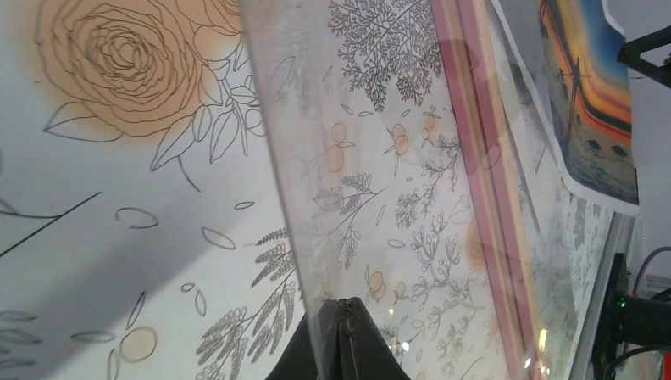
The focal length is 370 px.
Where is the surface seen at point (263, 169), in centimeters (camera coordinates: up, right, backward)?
(0.7, -2.5, -12.4)

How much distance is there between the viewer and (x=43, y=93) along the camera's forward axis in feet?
0.269

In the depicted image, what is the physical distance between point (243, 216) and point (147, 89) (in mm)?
47

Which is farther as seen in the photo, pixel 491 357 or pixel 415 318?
pixel 491 357

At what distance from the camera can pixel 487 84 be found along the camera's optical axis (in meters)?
0.224

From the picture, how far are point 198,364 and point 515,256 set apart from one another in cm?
23.5

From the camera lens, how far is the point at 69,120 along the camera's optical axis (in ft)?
0.280

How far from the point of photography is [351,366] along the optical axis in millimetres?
62

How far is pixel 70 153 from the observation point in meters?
0.086

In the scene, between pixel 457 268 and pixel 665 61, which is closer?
pixel 457 268

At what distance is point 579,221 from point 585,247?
0.042 metres

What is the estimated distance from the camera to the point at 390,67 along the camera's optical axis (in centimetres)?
17.2

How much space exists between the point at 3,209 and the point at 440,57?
0.646 feet

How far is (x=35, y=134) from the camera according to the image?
0.081 meters

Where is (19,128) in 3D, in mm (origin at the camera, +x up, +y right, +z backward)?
(14, -70, -79)

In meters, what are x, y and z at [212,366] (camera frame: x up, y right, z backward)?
(-0.054, -0.038, -0.112)

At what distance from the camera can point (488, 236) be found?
248 mm

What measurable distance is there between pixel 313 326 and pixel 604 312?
55.6cm

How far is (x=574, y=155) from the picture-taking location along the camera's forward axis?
0.396 m

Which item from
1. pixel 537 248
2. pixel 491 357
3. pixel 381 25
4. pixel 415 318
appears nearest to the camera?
pixel 381 25

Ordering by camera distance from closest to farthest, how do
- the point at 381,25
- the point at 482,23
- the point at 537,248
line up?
the point at 381,25, the point at 482,23, the point at 537,248

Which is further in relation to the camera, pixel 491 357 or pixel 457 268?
pixel 491 357
